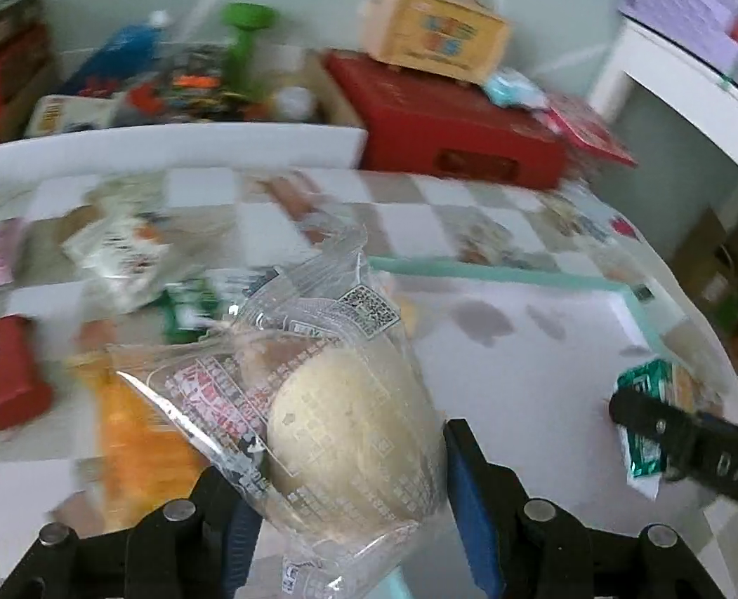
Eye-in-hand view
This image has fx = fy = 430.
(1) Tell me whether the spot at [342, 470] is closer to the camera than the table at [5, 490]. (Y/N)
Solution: Y
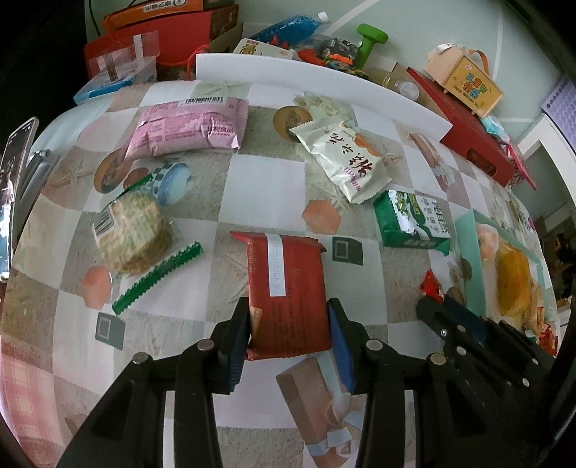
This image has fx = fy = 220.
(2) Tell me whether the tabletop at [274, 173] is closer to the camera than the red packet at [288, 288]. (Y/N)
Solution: N
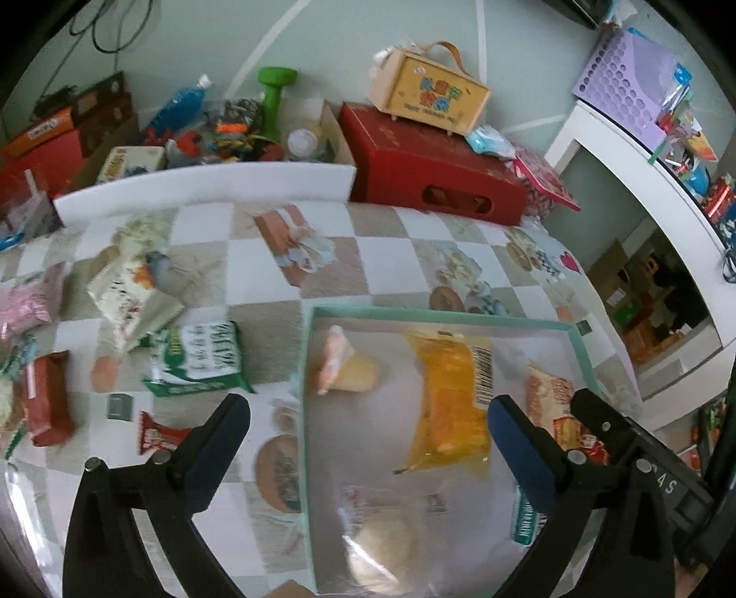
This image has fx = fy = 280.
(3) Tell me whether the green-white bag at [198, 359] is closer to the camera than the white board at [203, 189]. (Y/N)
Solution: Y
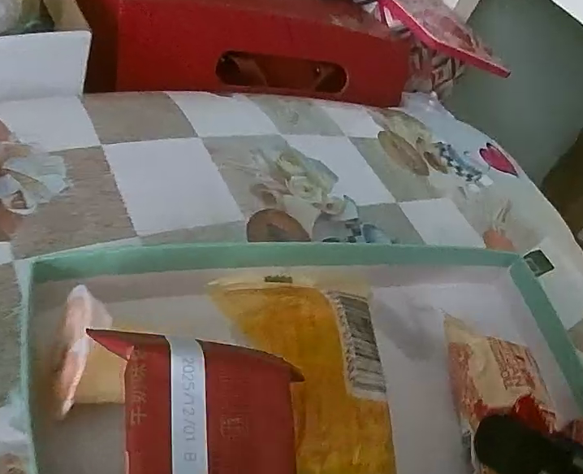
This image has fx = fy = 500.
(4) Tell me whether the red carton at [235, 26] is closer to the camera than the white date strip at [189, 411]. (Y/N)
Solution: N
